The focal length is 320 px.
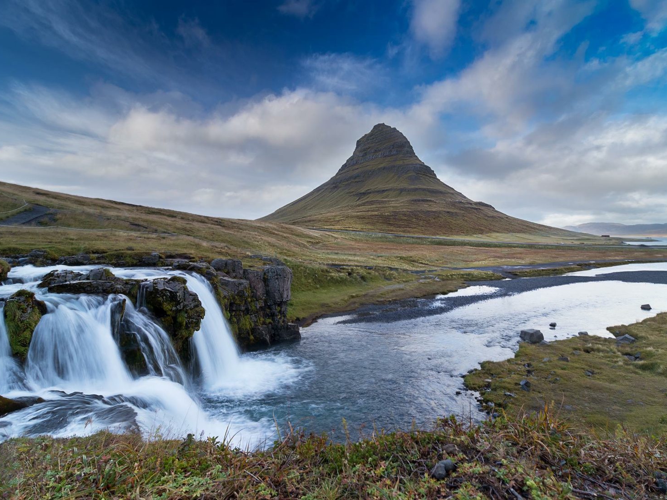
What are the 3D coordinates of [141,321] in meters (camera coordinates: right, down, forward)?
(-11.57, 4.37, 19.97)

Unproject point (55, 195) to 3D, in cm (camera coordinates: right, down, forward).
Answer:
(-6435, -1247, 7764)

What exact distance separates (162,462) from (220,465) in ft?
3.85

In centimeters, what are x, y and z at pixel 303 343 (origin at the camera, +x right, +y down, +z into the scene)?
(-250, 824, 2812)

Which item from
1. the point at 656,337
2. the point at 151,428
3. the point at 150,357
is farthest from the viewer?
the point at 656,337

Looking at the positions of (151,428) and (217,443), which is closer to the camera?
(217,443)

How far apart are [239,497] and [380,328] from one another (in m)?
27.7

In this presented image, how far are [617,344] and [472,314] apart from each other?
46.4 feet

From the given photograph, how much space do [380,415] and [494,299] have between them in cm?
3572

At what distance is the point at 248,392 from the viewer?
63.3 ft

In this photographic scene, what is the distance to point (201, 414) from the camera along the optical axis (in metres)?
16.5

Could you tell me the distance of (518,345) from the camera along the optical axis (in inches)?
979

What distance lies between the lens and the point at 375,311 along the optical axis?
3856 cm

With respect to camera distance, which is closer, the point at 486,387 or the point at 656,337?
the point at 486,387

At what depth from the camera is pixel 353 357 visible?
23874 mm

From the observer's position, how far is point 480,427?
6887 millimetres

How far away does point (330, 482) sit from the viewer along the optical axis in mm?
5356

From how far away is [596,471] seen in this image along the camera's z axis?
5.36 m

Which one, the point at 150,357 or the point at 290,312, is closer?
the point at 150,357

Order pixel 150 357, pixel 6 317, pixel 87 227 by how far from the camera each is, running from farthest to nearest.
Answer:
pixel 87 227 → pixel 150 357 → pixel 6 317

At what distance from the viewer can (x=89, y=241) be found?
1639 inches

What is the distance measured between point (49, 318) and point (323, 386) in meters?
14.8

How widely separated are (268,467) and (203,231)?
231 feet
